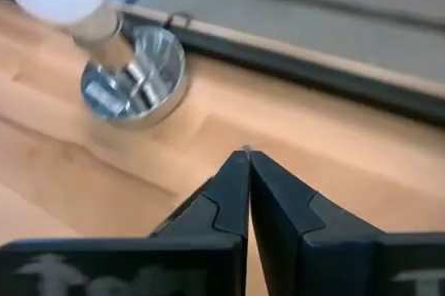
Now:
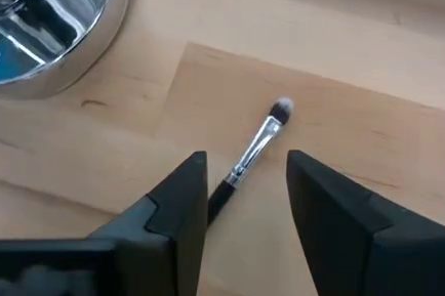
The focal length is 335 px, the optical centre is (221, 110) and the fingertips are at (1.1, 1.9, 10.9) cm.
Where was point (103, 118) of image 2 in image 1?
[163, 143]
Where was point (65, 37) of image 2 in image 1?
[151, 104]
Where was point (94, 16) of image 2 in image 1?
[166, 97]
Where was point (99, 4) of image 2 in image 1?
[169, 92]
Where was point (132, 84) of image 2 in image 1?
[180, 131]
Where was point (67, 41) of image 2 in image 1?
[149, 107]
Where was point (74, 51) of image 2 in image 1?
[154, 111]
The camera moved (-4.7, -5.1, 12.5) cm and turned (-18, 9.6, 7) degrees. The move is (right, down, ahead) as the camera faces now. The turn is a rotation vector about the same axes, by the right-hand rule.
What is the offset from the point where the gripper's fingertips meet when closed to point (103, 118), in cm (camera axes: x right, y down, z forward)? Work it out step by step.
In image 1: (163, 143)
Lens distortion: small
Corrected for the turn = (163, 143) rotated by (18, -9.6, -7) degrees = (99, 47)
Disparity in y = 47 - 118 = -71 px
Pixels from centre = 47 - 110 = -63 px
Depth = (focal length * move down - pixels from centre * move ahead) / disparity = (335 * (-5.1) - (-63) * 12.5) / (-71) = (-1708.5 - (-787.5)) / (-71) = -921 / (-71) = 13.0 cm
Right of the camera = (x - centre x) * depth / focal length = (103 - 221) * 13.0 / 335 = -4.6 cm
Down from the camera = (y - centre y) * depth / focal length = (118 - 110) * 13.0 / 335 = 0.3 cm
From the fingertips = (right, down, depth) - fingertips = (-4.6, 0.3, 13.0) - (1.1, 1.9, 10.9) = (-5.7, -1.6, 2.1) cm
Between the fingers? no
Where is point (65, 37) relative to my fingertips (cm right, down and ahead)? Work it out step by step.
In image 1: (151, 104)
Lens distortion: small
Corrected for the turn = (151, 104) rotated by (18, -9.6, -7) degrees = (77, 5)
Disparity in y = 5 - 37 = -32 px
Pixels from centre = 5 - 110 = -105 px
Depth = (focal length * move down - pixels from centre * move ahead) / disparity = (335 * (-5.1) - (-105) * 12.5) / (-32) = (-1708.5 - (-1312.5)) / (-32) = -396 / (-32) = 12.4 cm
Right of the camera = (x - centre x) * depth / focal length = (65 - 221) * 12.4 / 335 = -5.8 cm
Down from the camera = (y - centre y) * depth / focal length = (37 - 110) * 12.4 / 335 = -2.7 cm
From the fingertips = (right, down, depth) - fingertips = (-5.8, -2.7, 12.4) - (1.1, 1.9, 10.9) = (-6.9, -4.6, 1.5) cm
Between the fingers? no
